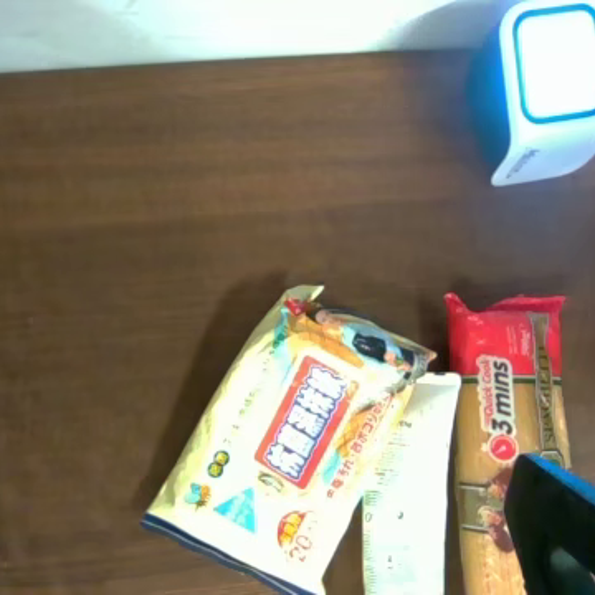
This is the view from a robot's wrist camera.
Is the white barcode scanner less than 30cm from where the fingers end? -> No.
